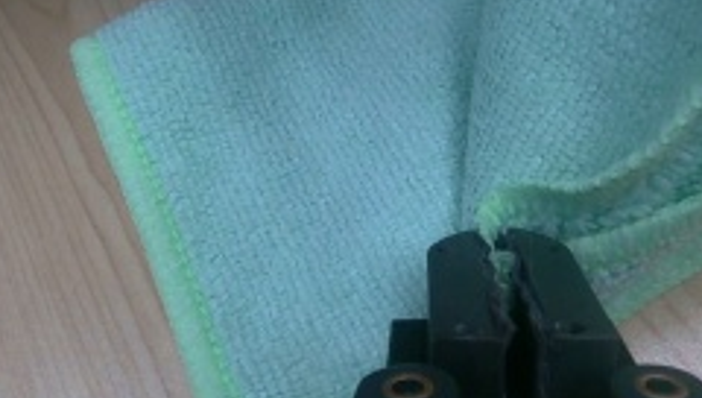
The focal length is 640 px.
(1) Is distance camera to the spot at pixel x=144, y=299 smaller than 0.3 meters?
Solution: Yes.
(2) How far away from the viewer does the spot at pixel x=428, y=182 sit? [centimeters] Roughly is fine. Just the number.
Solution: 12
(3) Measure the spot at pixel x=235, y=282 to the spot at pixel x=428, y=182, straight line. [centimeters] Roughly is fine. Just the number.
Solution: 4
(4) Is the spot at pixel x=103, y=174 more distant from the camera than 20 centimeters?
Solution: No.
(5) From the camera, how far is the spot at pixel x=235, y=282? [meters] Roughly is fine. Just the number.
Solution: 0.11
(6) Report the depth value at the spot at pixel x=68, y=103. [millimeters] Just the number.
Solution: 174
